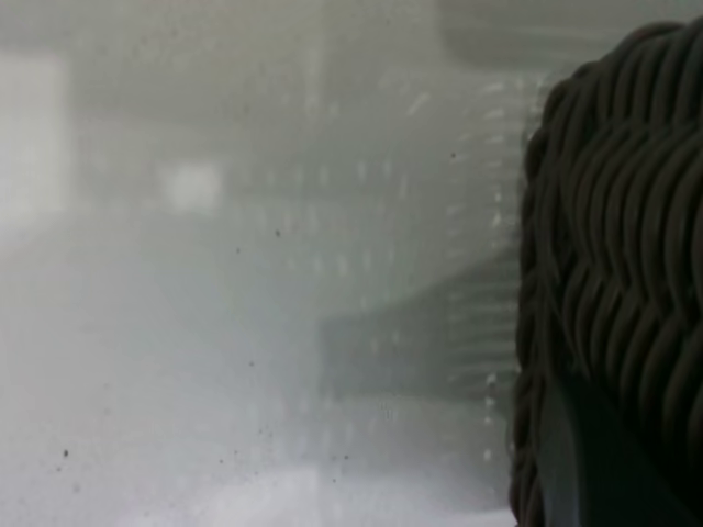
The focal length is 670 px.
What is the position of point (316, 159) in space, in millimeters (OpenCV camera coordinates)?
(-10, -27, 159)

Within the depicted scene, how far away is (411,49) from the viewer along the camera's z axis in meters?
0.156

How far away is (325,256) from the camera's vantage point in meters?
0.168

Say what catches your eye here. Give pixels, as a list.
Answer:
- black basket (626, 275)

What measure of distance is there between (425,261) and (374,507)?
0.247 ft

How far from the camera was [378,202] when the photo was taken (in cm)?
16.8

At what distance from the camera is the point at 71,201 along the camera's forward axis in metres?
0.145

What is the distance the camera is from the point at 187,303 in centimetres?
16.0

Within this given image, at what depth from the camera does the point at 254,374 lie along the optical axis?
17.1cm

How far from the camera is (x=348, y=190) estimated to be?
16.4cm

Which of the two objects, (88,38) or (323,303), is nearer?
(88,38)

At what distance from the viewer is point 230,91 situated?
14.8 cm

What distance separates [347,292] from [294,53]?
0.060m

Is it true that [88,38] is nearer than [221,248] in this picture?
Yes

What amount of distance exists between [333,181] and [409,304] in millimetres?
41

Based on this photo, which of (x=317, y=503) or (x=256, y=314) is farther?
(x=317, y=503)

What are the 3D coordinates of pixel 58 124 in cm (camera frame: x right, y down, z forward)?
(-6.2, -3.0, 13.9)
